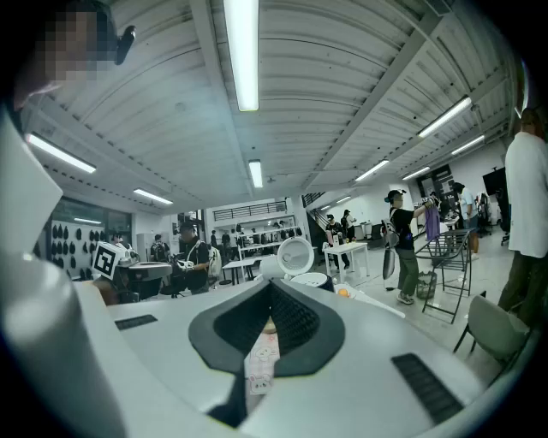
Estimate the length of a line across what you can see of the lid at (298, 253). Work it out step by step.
True size ≈ 26.8 cm
Edge pixels: (282, 269), (309, 243)
Apparent size = sqrt((309 - 282)^2 + (269 - 243)^2) = 37 px
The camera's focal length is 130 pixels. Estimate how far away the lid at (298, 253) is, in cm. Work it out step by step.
Distance = focal length * true size / apparent size = 130 * 26.8 / 37 = 94.2 cm
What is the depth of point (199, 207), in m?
4.162
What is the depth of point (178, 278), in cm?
230.2
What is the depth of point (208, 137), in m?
1.694
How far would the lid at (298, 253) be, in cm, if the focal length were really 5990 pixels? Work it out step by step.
Distance = focal length * true size / apparent size = 5990 * 26.8 / 37 = 4338.7 cm
